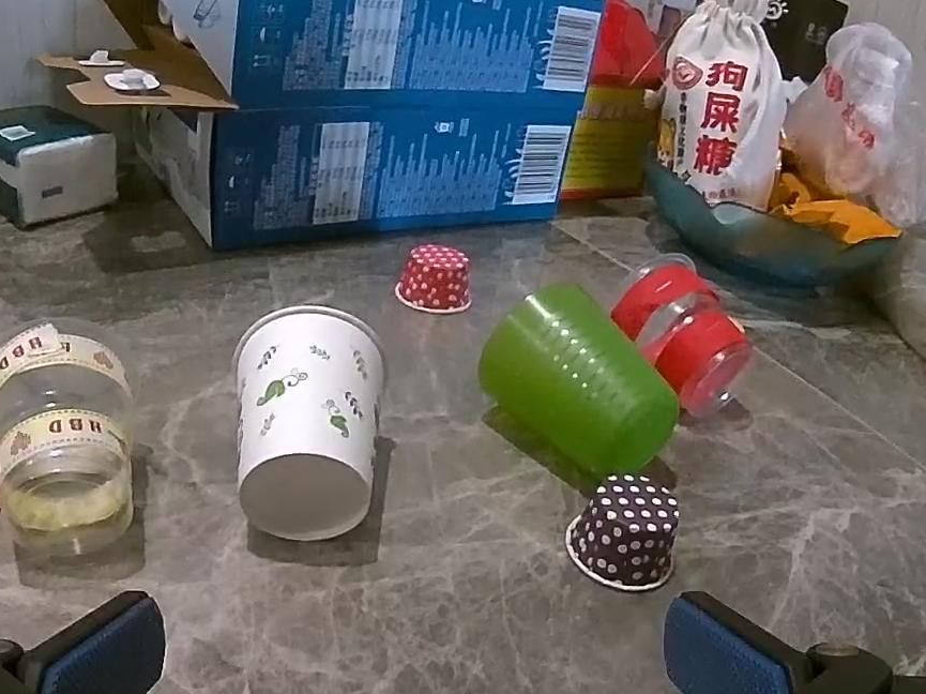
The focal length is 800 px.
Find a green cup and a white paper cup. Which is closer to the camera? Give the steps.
Green cup: pixel (558, 365), depth ≈ 35.9 cm
White paper cup: pixel (307, 370), depth ≈ 31.1 cm
Compare the depths: 31.1 < 35.9
Closer: white paper cup
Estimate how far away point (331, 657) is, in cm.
27.2
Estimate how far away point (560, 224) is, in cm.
66.1
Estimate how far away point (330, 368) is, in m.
0.31
